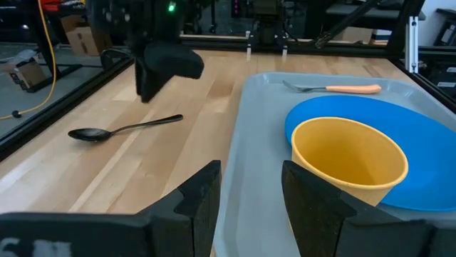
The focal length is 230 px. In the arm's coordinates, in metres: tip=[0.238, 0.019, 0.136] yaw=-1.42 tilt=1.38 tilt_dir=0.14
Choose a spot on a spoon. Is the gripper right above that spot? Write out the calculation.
Spoon: at (83, 134)
Going straight down, the gripper lands: below the picture
Error right in the picture ≈ -0.222 m
Error up in the picture ≈ 0.199 m
Picture right, in the arm's axes = (cos(yaw), sin(yaw)) = (cos(-1.42), sin(-1.42)) = (0.150, -0.989)
Picture up, in the arm's axes = (-sin(yaw), cos(yaw)) = (0.989, 0.150)
Move = error right × picture right + error up × picture up = -0.222 × (0.150, -0.989) + 0.199 × (0.989, 0.150) = (0.164, 0.249) m
New position = tip + move = (0.238, 0.019) + (0.164, 0.249) = (0.402, 0.268) m
Distance to move = √(0.164² + 0.249²) = 0.298 m
Lined up (within 0.02 m)? 0.298 ≥ 0.02, so no
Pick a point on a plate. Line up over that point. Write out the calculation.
Plate: at (425, 193)
Going straight down, the gripper lands: below the picture
Error right in the picture ≈ 0.212 m
Error up in the picture ≈ 0.101 m
Picture right, in the arm's axes = (cos(yaw), sin(yaw)) = (cos(-1.42), sin(-1.42)) = (0.150, -0.989)
Picture up, in the arm's axes = (-sin(yaw), cos(yaw)) = (0.989, 0.150)
Move = error right × picture right + error up × picture up = 0.212 × (0.150, -0.989) + 0.101 × (0.989, 0.150) = (0.132, -0.195) m
New position = tip + move = (0.238, 0.019) + (0.132, -0.195) = (0.370, -0.176) m
Distance to move = √(0.132² + (-0.195)²) = 0.235 m
Already lined up (within 0.02 m)? 0.235 ≥ 0.02, so no
